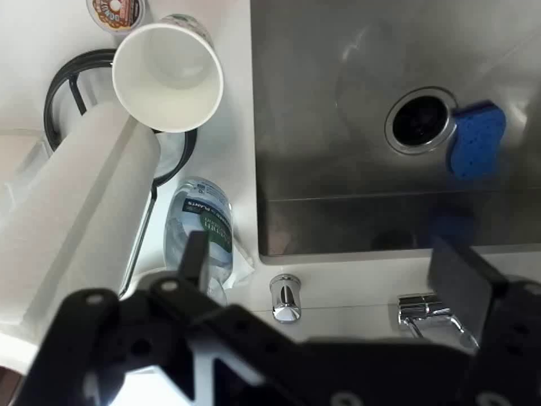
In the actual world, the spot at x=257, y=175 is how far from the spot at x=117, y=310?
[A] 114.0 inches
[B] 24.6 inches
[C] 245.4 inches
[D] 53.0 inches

[B] 24.6 inches

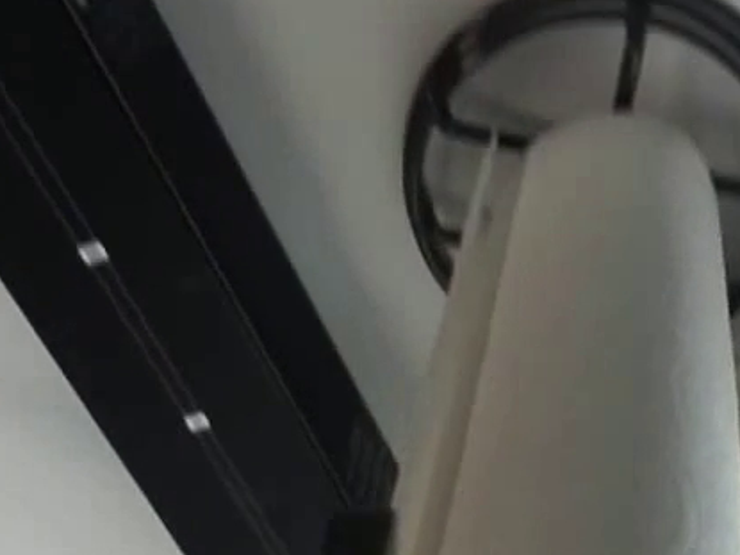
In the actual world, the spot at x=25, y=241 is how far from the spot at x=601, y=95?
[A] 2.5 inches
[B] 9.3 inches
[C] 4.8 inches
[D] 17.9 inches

[B] 9.3 inches

